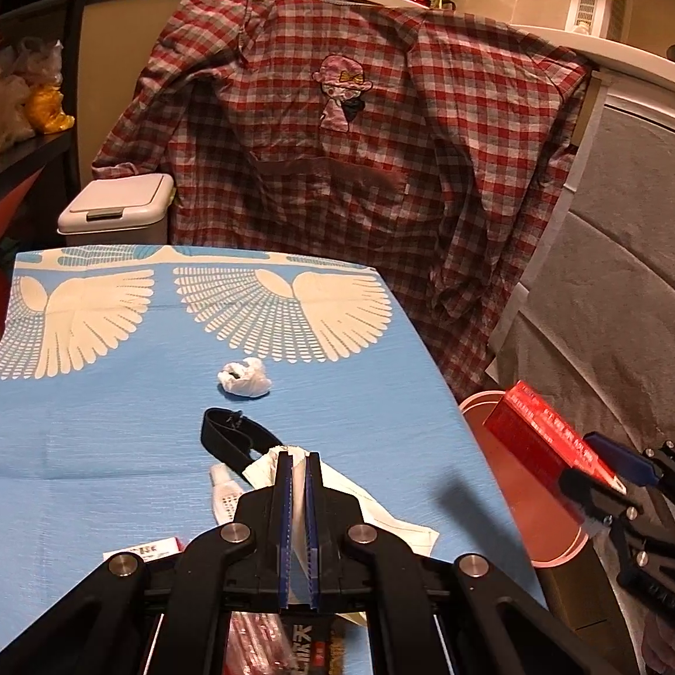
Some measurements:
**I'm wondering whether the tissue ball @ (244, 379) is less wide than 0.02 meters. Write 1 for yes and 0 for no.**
0

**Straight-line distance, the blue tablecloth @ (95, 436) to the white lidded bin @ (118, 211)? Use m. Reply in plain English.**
Measured in 3D, the distance from the blue tablecloth @ (95, 436) to the white lidded bin @ (118, 211) is 0.407 meters.

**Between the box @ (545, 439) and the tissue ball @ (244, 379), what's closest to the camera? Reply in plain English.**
From the camera's viewpoint, the closer of the box @ (545, 439) and the tissue ball @ (244, 379) is the box.

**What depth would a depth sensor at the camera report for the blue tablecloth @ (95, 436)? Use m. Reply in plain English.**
The camera sees the blue tablecloth @ (95, 436) at a depth of 0.251 meters.

